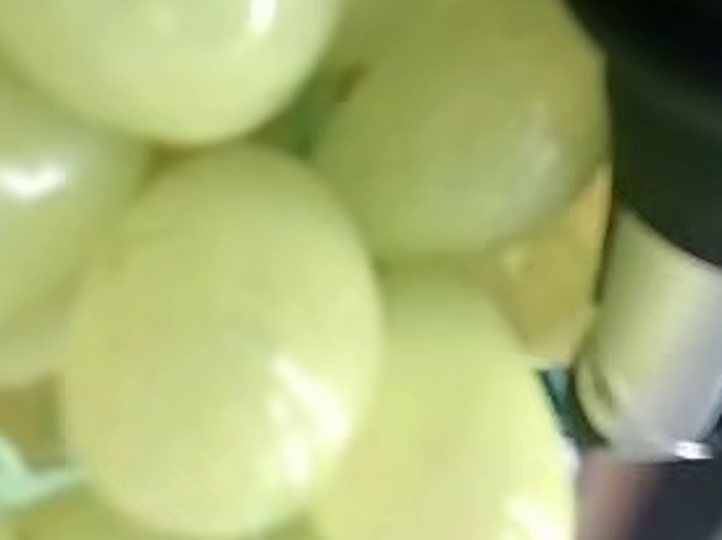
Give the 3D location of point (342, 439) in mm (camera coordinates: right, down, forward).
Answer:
(-2, 16, 76)

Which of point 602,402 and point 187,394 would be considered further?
point 602,402

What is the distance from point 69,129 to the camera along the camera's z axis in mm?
71

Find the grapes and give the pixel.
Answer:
(87, 176)

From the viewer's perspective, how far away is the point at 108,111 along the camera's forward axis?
6.8 centimetres

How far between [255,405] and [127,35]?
0.031 meters

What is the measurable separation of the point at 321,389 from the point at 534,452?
0.99 inches

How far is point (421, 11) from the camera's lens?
85 mm

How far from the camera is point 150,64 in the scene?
0.207 ft

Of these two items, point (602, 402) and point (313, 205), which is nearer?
point (313, 205)

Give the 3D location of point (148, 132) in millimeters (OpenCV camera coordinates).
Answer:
(-18, -11, 70)

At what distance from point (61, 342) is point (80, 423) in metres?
0.010

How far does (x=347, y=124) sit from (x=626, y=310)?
3.6cm

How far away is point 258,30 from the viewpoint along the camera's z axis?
0.064 m

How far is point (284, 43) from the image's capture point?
67 millimetres

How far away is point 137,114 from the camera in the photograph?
0.067m

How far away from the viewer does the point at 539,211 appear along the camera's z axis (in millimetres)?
82
